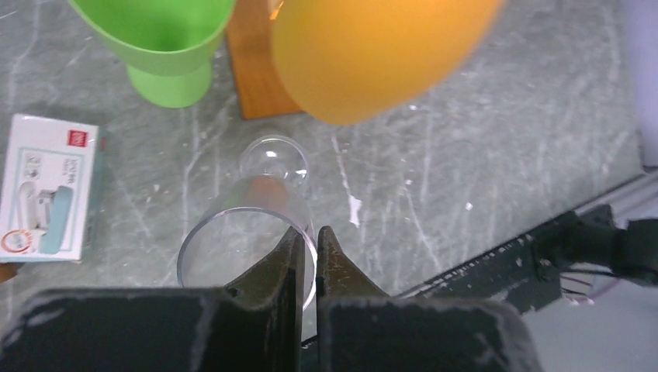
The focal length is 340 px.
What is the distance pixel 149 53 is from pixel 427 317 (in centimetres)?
18.6

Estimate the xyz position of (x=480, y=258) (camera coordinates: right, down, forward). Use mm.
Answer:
(217, 100, 474)

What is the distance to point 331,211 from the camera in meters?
0.39

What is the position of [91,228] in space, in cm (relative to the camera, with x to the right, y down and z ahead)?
(-20.5, 3.5, 28.8)

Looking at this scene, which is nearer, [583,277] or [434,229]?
[434,229]

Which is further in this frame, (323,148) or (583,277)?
(583,277)

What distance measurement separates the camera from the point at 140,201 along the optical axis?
31.2 cm

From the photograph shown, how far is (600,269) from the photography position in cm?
49.4

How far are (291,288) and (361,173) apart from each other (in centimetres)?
32.8

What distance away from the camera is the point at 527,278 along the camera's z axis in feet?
1.66

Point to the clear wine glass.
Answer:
[257, 194]

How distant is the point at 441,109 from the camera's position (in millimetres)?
440

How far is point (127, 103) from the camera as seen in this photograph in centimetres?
30.6

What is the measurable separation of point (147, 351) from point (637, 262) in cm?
58.2

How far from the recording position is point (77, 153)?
10.45 inches

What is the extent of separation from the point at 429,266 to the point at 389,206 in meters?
0.10

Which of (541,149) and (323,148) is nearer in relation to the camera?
(323,148)

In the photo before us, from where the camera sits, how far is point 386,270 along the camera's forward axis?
1.366 feet
